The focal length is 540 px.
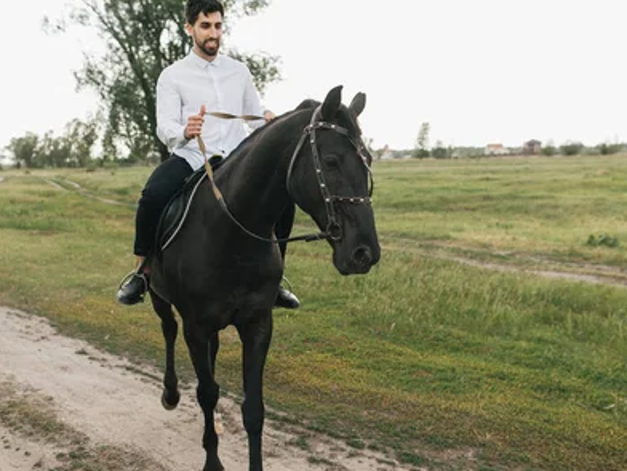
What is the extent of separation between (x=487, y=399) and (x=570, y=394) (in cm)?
118

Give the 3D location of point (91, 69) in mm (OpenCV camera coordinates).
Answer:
(-11924, -8899, 28489)

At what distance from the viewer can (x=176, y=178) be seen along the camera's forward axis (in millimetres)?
5064

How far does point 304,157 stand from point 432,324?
21.8 feet

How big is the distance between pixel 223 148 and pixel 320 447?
2.99 m

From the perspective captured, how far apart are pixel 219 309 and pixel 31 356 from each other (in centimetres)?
480

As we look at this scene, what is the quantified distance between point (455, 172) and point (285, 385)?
6291 centimetres

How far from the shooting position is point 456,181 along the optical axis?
161 ft

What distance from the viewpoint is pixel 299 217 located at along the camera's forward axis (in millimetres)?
27082

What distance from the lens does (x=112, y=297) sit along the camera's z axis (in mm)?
11306

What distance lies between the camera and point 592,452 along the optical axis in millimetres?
5469

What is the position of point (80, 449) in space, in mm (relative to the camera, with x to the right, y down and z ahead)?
(-2175, 1994, 4910)

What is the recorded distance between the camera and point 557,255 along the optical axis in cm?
1785

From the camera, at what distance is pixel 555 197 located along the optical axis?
33.7m

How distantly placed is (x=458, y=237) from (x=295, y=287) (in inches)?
435

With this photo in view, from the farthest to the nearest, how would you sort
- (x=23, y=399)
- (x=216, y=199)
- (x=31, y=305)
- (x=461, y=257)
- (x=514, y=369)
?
(x=461, y=257)
(x=31, y=305)
(x=514, y=369)
(x=23, y=399)
(x=216, y=199)

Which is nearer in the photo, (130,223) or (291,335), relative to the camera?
(291,335)

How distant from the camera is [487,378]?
733 cm

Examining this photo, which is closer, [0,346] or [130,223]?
[0,346]

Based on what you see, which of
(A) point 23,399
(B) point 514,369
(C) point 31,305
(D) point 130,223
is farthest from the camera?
(D) point 130,223

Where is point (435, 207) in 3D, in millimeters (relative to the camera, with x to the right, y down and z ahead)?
(7204, -1659, 33052)

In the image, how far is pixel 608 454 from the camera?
544 cm

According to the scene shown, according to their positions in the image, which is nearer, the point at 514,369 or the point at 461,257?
the point at 514,369
